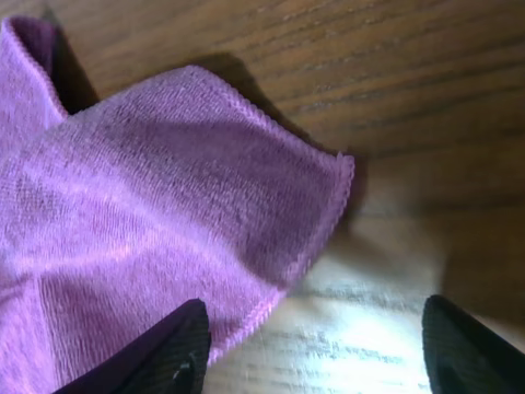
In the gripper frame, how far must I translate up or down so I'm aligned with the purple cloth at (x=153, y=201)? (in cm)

2.3 centimeters up

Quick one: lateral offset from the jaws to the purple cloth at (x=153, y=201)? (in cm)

4.9 centimeters to the left

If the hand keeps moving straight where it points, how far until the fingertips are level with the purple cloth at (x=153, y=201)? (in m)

0.028 meters

